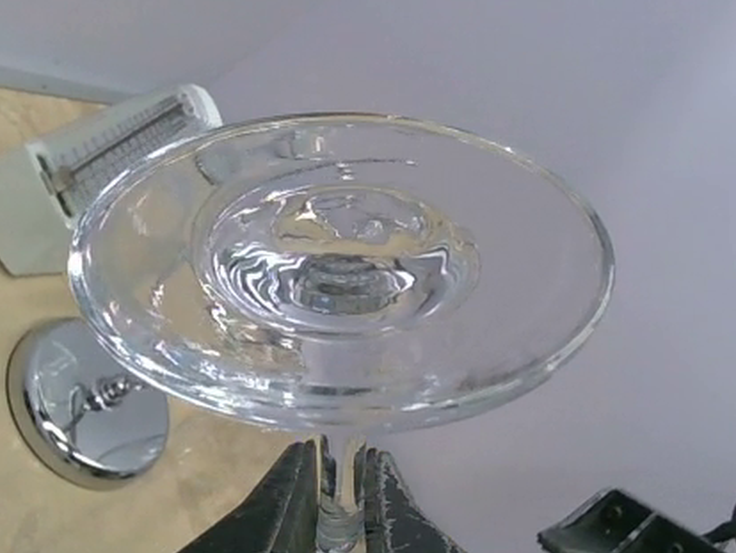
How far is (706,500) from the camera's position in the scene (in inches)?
33.46

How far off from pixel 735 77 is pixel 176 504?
0.745 m

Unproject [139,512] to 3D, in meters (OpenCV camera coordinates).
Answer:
(-0.188, 0.194, 0.554)

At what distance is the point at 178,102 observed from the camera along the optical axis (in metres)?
0.539

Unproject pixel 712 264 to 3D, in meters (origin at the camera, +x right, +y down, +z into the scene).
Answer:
(0.409, -0.015, 0.819)

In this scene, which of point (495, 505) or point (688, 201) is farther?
point (495, 505)

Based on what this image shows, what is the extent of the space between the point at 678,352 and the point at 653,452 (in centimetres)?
13.4

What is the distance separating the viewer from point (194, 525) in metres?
0.602

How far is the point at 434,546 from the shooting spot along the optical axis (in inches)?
3.36

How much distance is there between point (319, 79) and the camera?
95.8cm

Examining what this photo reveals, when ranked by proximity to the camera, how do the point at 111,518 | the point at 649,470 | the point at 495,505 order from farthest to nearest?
the point at 495,505 > the point at 649,470 > the point at 111,518

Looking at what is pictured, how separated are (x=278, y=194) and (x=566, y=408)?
2.804ft

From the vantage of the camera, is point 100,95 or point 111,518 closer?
point 111,518

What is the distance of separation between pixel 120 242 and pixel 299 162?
0.102 ft

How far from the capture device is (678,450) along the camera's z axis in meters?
0.854

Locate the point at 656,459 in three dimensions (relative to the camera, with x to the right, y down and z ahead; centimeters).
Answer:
(37.1, 23.5, 86.4)

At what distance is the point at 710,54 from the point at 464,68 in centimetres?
28.2

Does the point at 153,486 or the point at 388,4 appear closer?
the point at 153,486

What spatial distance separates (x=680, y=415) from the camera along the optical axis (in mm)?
850

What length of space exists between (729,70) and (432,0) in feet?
1.182

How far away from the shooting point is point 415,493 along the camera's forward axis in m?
0.977

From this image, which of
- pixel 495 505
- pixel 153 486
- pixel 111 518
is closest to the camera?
pixel 111 518

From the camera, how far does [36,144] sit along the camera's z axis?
0.563 metres
